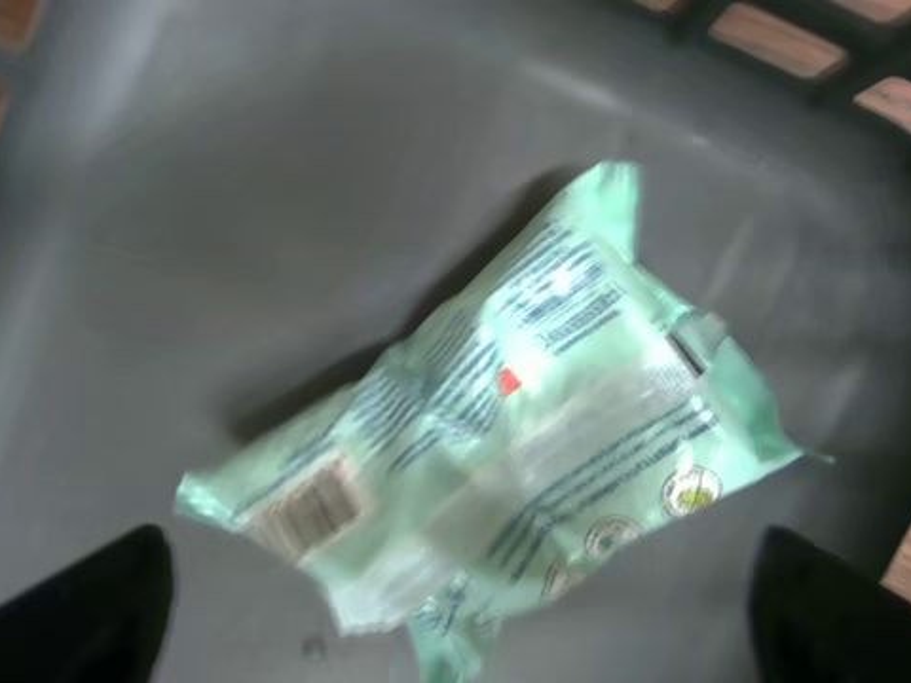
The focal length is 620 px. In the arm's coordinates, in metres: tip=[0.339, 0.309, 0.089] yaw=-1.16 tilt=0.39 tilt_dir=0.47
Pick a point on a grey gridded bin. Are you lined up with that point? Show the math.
Grey gridded bin: at (266, 152)
Where the gripper would land: (451, 492)
Gap right in the image: about -0.050 m
Gap up in the image: about 0.078 m
Image right, in the arm's axes = (cos(yaw), sin(yaw)) = (cos(-1.16), sin(-1.16)) = (0.399, -0.917)
Image up, in the arm's axes = (-sin(yaw), cos(yaw)) = (0.917, 0.399)
Move = gap right * image right + gap up * image up = -0.050 * (0.399, -0.917) + 0.078 * (0.917, 0.399) = (0.052, 0.077) m
Target = tip + move = (0.339, 0.309) + (0.052, 0.077) = (0.391, 0.386) m
Length of the move = sqrt(0.052^2 + 0.077^2) = 0.093 m
Lined up (within 0.02 m)? 0.093 >= 0.02, so no
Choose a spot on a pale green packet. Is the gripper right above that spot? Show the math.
Pale green packet: at (560, 418)
Where the gripper would land: (451, 492)
Gap right in the image: about 0.022 m
Gap up in the image: about 0.016 m
Image right, in the arm's axes = (cos(yaw), sin(yaw)) = (cos(-1.16), sin(-1.16)) = (0.399, -0.917)
Image up, in the arm's axes = (-sin(yaw), cos(yaw)) = (0.917, 0.399)
Move = gap right * image right + gap up * image up = 0.022 * (0.399, -0.917) + 0.016 * (0.917, 0.399) = (0.023, -0.014) m
Target = tip + move = (0.339, 0.309) + (0.023, -0.014) = (0.362, 0.295) m
Length of the move = sqrt(0.023^2 + (-0.014)^2) = 0.027 m
Lined up (within 0.02 m)? 0.027 >= 0.02, so no
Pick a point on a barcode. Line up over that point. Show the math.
Barcode: at (312, 513)
Where the gripper would land: (451, 492)
Gap right in the image: about -0.030 m
Gap up in the image: about -0.007 m
Image right, in the arm's axes = (cos(yaw), sin(yaw)) = (cos(-1.16), sin(-1.16)) = (0.399, -0.917)
Image up, in the arm's axes = (-sin(yaw), cos(yaw)) = (0.917, 0.399)
Move = gap right * image right + gap up * image up = -0.030 * (0.399, -0.917) + (-0.007) * (0.917, 0.399) = (-0.018, 0.025) m
Target = tip + move = (0.339, 0.309) + (-0.018, 0.025) = (0.321, 0.334) m
Length of the move = sqrt((-0.018)^2 + 0.025^2) = 0.031 m
Lined up to begin with (within 0.02 m)? 0.031 >= 0.02, so no
